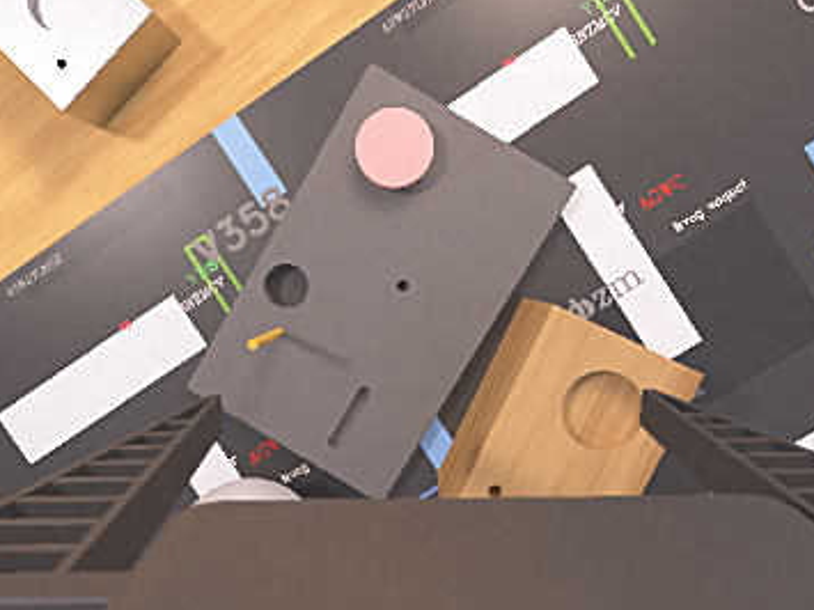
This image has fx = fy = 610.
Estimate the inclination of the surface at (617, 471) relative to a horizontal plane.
0°
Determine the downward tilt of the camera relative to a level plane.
87°
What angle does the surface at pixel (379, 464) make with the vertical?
90°
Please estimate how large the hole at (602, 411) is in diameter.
31 mm
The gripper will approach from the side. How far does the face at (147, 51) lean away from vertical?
0°
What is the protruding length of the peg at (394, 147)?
10 mm
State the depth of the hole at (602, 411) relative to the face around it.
6 mm
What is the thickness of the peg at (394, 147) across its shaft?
35 mm
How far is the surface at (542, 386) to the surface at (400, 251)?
94 mm
